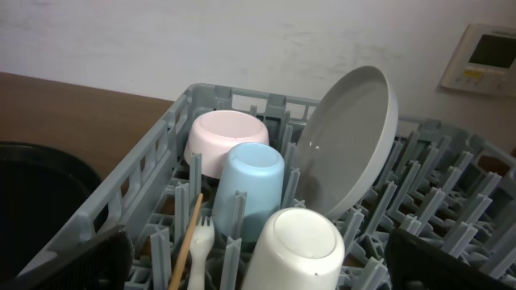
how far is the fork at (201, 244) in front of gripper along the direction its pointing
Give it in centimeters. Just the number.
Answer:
11.2
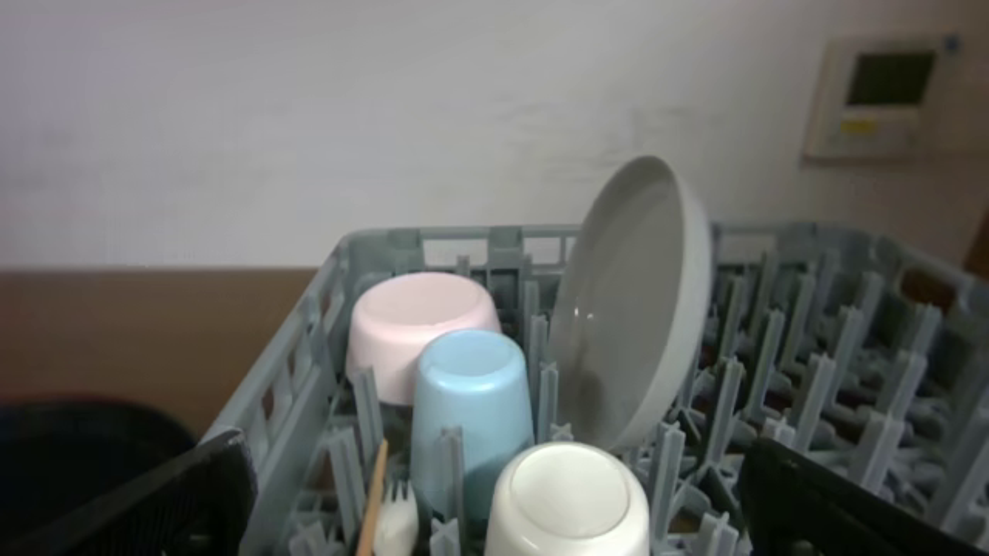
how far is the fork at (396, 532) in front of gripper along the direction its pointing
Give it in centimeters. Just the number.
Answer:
10.3
